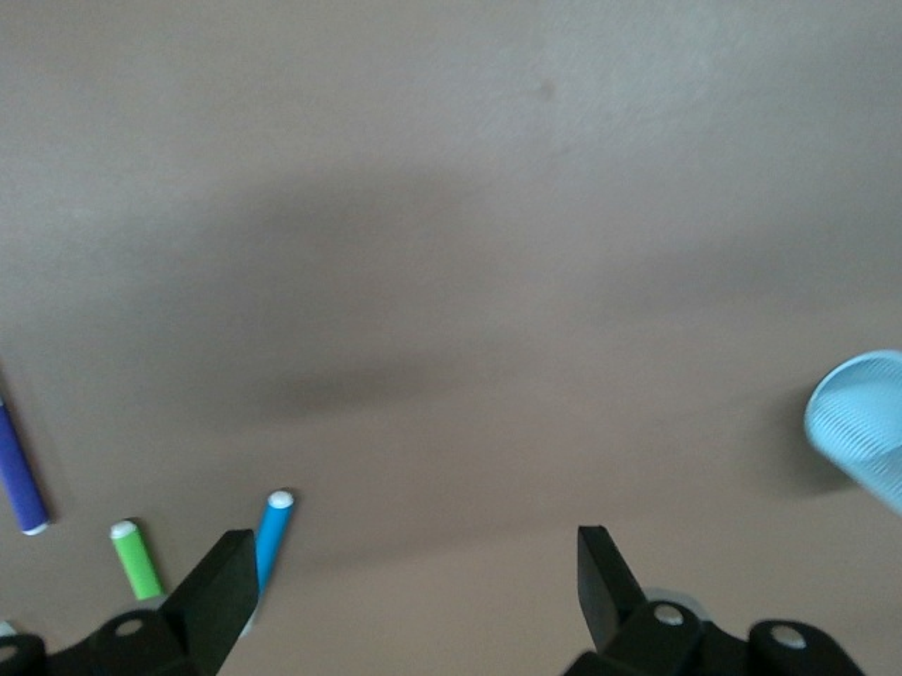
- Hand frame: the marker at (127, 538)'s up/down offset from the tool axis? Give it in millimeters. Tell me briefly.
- A correction of 106mm down.
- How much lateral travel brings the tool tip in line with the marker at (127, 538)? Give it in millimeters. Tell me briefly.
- Looks like 219mm left.
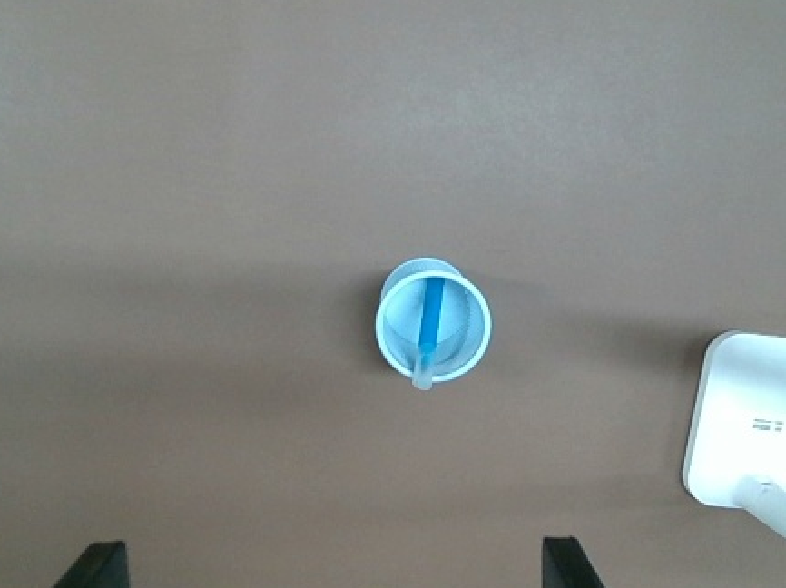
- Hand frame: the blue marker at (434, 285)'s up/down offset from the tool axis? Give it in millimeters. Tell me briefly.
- A correction of 20mm up.
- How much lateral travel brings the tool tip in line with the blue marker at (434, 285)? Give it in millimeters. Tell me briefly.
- Looks like 57mm right.
